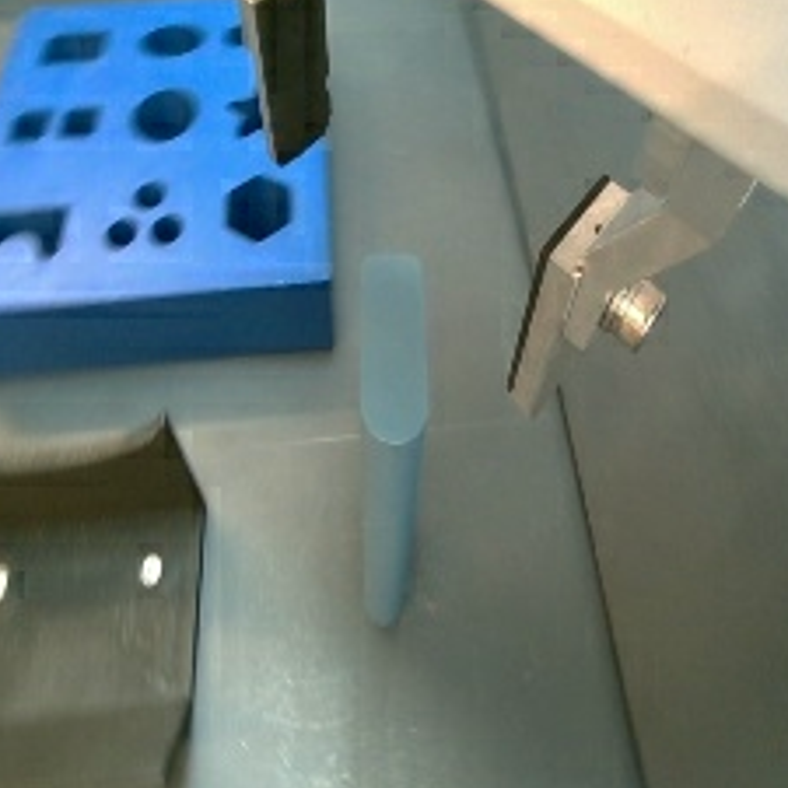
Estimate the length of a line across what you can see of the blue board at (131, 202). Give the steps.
Real span ≈ 23.1 cm
Endpoints: (115, 5), (144, 358)
Span in the image = √((144 - 115)² + (358 - 5)²) = 354 px
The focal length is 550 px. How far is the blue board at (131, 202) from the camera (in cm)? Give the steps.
Distance = focal length × real span / span in the image = 550 × 23.1 / 354 = 35.9 cm
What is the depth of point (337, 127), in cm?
43.9
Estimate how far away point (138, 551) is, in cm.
28.1
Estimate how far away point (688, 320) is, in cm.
27.7
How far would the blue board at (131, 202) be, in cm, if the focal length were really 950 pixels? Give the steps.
Distance = focal length × real span / span in the image = 950 × 23.1 / 354 = 62.0 cm
